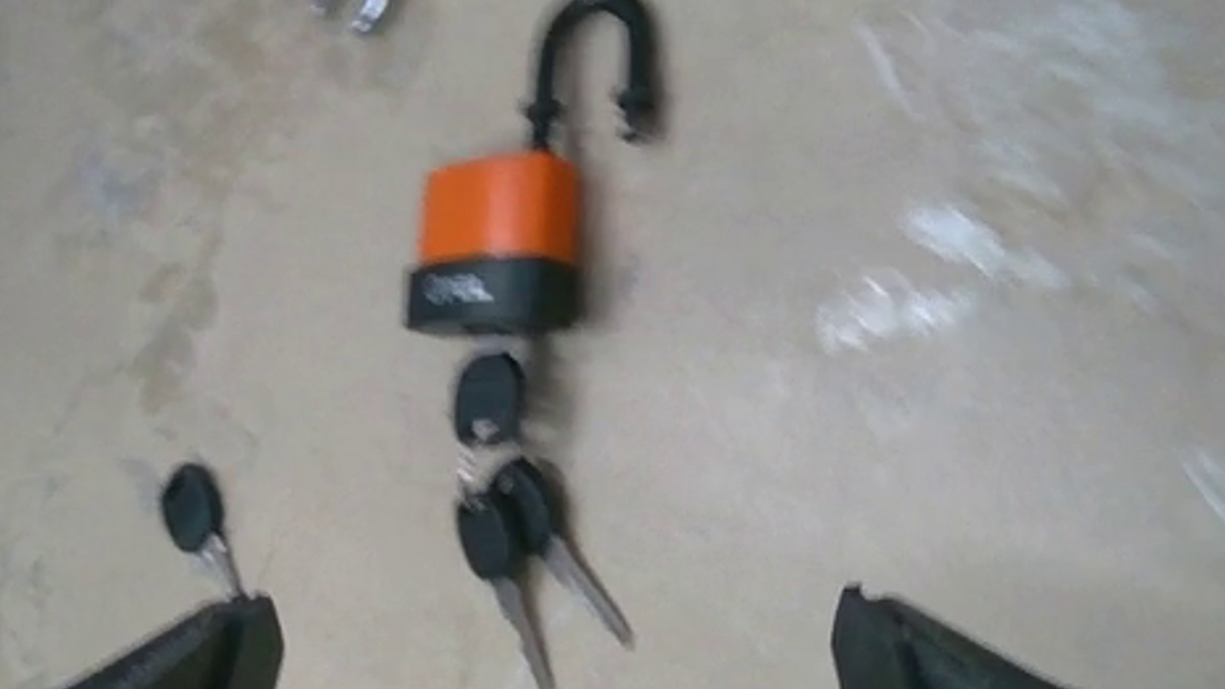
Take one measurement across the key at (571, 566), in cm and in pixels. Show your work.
True span ≈ 4.8 cm
Endpoints: (508, 464), (613, 634)
Span in the image = √((613 - 508)² + (634 - 464)²) = 200 px
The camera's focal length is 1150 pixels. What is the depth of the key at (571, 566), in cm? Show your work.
Distance = focal length · true span / span in the image = 1150 · 4.8 / 200 = 27.6 cm
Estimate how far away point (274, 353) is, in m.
0.358
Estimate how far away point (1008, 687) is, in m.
0.103
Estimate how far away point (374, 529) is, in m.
0.327
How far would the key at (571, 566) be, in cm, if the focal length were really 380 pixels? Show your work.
Distance = focal length · true span / span in the image = 380 · 4.8 / 200 = 9.1 cm
